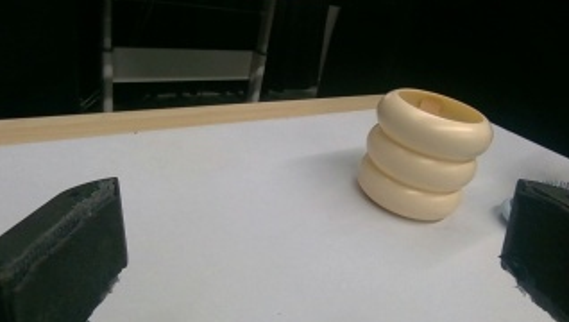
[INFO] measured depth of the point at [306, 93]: 2.66 m
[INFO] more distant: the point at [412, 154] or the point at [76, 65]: the point at [76, 65]
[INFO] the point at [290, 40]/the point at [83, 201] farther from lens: the point at [290, 40]
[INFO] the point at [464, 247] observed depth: 0.34 m
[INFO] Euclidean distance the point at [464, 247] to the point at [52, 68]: 1.36 m
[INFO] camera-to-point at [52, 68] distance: 1.27 m
